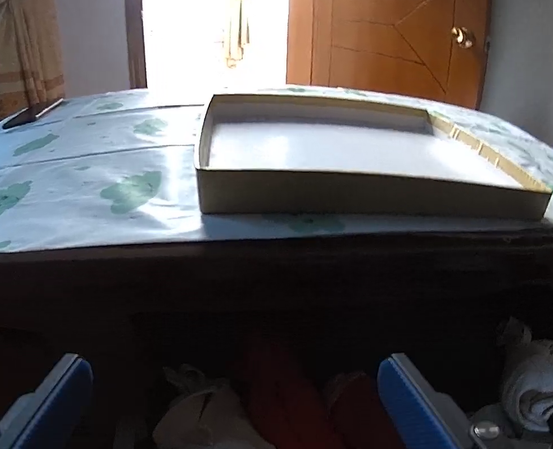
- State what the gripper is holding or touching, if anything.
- The gripper isn't holding anything; its two fingers are apart with nothing gripped between them.
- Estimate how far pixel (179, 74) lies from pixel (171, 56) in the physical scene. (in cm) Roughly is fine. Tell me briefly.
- About 17 cm, straight-line.
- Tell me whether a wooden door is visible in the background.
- Yes, there is a brown wooden door with a metallic knob in the background.
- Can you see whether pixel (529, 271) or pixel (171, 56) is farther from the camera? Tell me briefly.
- Farther: pixel (171, 56)
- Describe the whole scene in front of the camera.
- A shallow, open box with a pale interior sits on a table covered by a light cloth with green leaf-like shapes. Behind it are a bright doorway, a wooden door and a patterned curtain. The dark space below the tabletop holds some whitish and red items, and two blue gripper fingers show at the bottom of the frame.
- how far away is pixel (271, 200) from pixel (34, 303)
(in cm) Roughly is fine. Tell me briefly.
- 16 cm
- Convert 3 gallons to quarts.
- 12 quarts
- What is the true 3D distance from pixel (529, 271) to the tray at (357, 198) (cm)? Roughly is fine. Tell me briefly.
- Close to 17 cm.
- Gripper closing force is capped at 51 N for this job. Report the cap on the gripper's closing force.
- The closing force is capped at 51 N.
